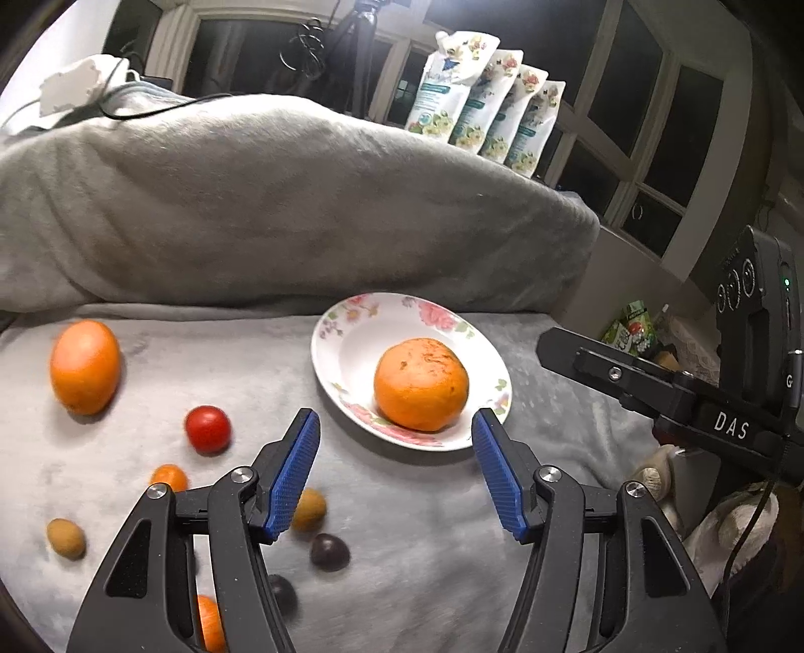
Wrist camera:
To approach the big orange at (421, 385) from the side away from the small orange fruit at (170, 477), do I come in from the left or right, in the camera view?
(A) left
(B) right

(B) right

If the small orange fruit at (170, 477) rolls and bumps the big orange at (421, 385), does the big orange at (421, 385) get pushed left or right as the camera sees it?
(A) right
(B) left

(A) right

